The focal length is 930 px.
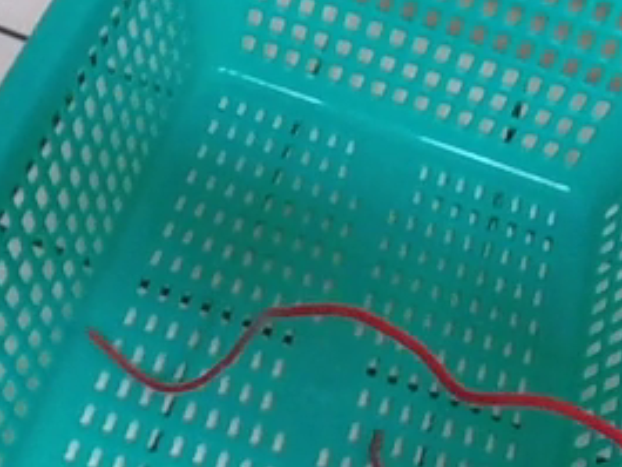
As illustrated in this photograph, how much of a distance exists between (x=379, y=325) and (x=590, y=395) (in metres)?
0.089

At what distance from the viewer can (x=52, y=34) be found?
1.003ft

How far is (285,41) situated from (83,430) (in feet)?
0.652

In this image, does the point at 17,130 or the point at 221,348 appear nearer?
the point at 17,130

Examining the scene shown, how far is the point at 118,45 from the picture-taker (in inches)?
13.78

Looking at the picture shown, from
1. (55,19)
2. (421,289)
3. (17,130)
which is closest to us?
(17,130)

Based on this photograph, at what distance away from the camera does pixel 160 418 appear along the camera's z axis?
345mm

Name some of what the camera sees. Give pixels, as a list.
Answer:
- cable [494,397]

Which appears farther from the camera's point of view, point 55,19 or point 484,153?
point 484,153

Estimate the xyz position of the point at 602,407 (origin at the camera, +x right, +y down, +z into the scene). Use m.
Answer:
(0.112, 0.068, 0.361)

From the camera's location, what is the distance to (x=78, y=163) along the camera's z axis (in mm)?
329

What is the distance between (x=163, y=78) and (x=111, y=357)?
0.397 ft

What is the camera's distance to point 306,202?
0.416 m

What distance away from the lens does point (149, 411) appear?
346 mm

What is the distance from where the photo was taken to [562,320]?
1.344 feet

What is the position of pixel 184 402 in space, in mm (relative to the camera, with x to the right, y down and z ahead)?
(-49, 65, 351)

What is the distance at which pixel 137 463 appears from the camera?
1.095ft

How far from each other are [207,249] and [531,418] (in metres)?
0.151
